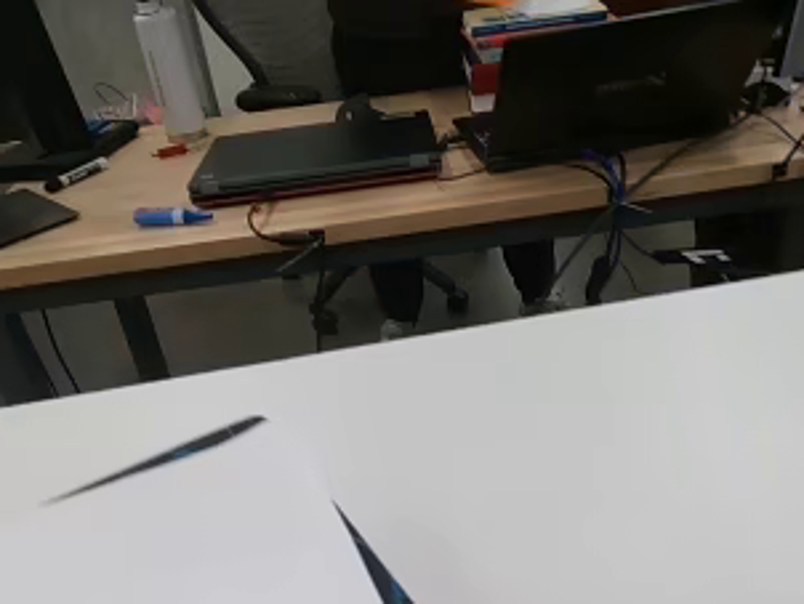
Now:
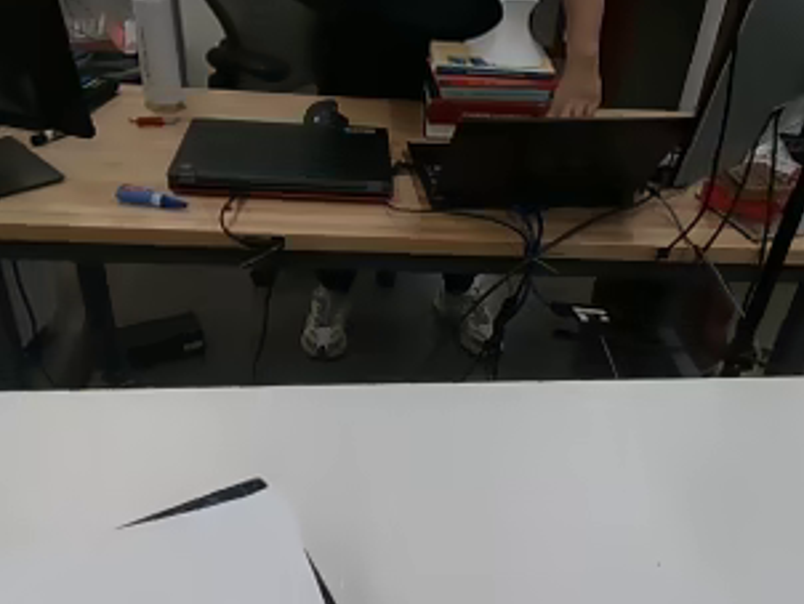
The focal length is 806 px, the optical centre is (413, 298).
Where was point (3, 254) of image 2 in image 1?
[19, 304]
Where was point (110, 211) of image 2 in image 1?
[129, 237]
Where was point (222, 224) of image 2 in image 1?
[252, 227]
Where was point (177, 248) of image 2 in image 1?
[207, 265]
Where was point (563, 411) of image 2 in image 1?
[706, 322]
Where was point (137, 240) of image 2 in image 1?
[161, 263]
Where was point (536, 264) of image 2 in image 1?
[625, 209]
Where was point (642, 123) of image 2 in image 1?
[725, 8]
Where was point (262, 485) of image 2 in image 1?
[257, 421]
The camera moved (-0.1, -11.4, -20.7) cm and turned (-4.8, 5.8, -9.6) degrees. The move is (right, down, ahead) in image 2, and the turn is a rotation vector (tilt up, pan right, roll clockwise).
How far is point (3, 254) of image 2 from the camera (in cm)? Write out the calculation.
Match in image 1: (19, 304)
Lens distortion: small
Corrected for the turn = (19, 304) rotated by (4.8, -5.8, 9.6) degrees = (-80, 158)
Disparity in y = 158 - 254 = -96 px
Pixels from centre = 158 - 298 = -140 px
Depth = (focal length * move down - pixels from centre * move ahead) / disparity = (806 * (-11.4) - (-140) * (-20.7)) / (-96) = (-9188.4 - 2898) / (-96) = -12086.4 / (-96) = 125.9 cm
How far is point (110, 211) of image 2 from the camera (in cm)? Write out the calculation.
Match in image 1: (129, 237)
Lens distortion: small
Corrected for the turn = (129, 237) rotated by (4.8, -5.8, 9.6) degrees = (51, 108)
Disparity in y = 108 - 211 = -103 px
Pixels from centre = 108 - 298 = -190 px
Depth = (focal length * move down - pixels from centre * move ahead) / disparity = (806 * (-11.4) - (-190) * (-20.7)) / (-103) = (-9188.4 - 3933) / (-103) = -13121.4 / (-103) = 127.4 cm
